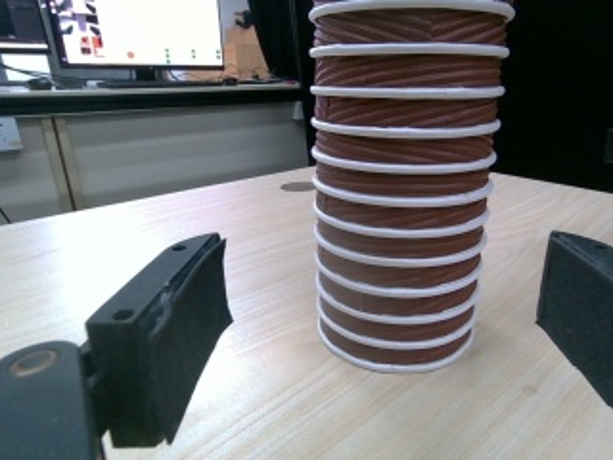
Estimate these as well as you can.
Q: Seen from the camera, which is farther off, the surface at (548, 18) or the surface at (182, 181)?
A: The surface at (182, 181) is deeper.
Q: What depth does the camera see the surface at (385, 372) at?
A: I'd estimate 19.9cm.
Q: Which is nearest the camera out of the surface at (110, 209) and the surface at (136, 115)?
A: It's the surface at (110, 209).
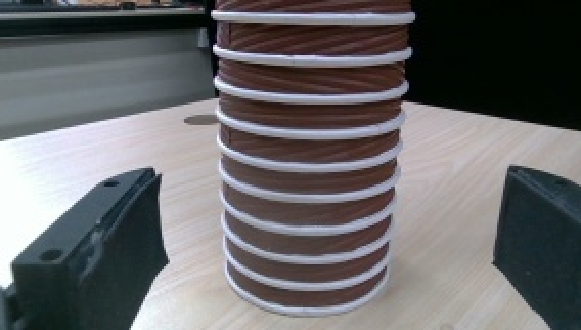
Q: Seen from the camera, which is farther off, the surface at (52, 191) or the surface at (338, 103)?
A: The surface at (52, 191) is deeper.
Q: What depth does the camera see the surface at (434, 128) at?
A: I'd estimate 50.9cm.
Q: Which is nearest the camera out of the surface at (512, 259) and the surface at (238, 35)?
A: It's the surface at (512, 259).
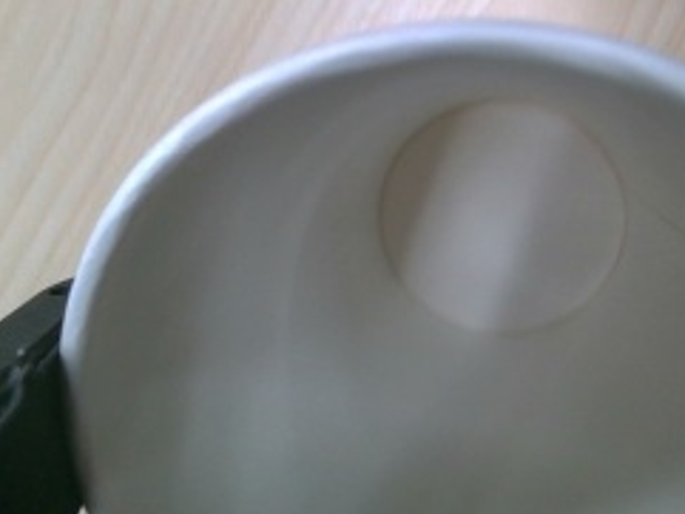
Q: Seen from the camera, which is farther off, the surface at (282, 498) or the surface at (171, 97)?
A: The surface at (171, 97) is deeper.
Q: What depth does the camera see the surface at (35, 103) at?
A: I'd estimate 19.2cm.
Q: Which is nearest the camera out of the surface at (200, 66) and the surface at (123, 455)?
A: It's the surface at (123, 455).
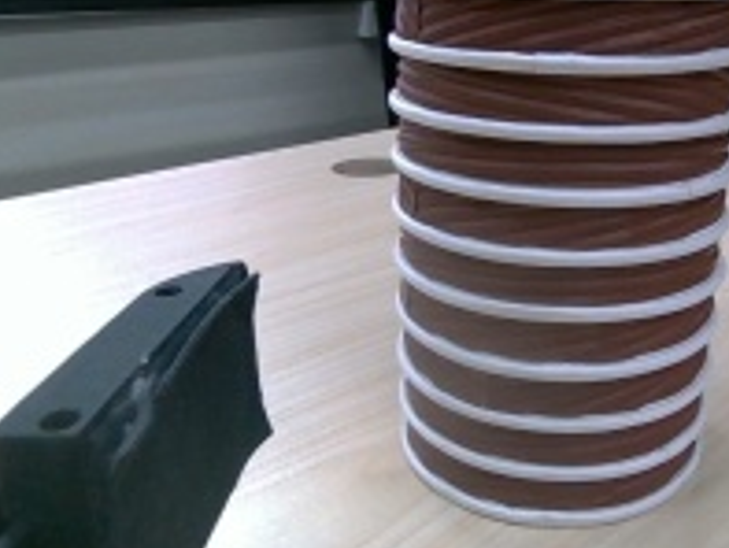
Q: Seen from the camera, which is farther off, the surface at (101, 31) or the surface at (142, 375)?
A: The surface at (101, 31) is deeper.
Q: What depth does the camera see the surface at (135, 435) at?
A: I'd estimate 6.6cm.
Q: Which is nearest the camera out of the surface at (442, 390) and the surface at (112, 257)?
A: It's the surface at (442, 390).
